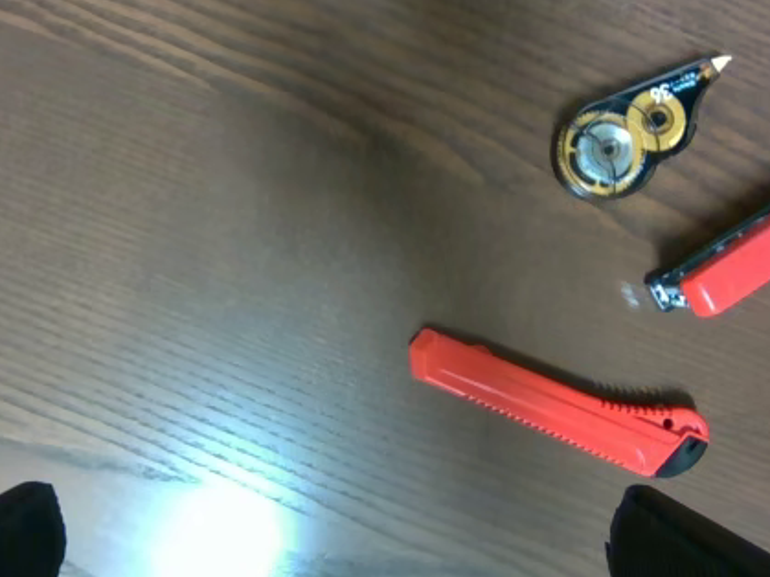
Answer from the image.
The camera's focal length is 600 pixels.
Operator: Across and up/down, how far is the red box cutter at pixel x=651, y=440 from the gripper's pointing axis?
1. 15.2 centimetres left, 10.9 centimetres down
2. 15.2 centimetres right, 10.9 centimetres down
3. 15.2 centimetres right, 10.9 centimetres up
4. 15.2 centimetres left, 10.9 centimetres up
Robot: 2. 15.2 centimetres right, 10.9 centimetres down
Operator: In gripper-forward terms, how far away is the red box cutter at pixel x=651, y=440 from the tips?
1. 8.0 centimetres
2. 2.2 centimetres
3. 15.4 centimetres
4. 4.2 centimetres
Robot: 3. 15.4 centimetres
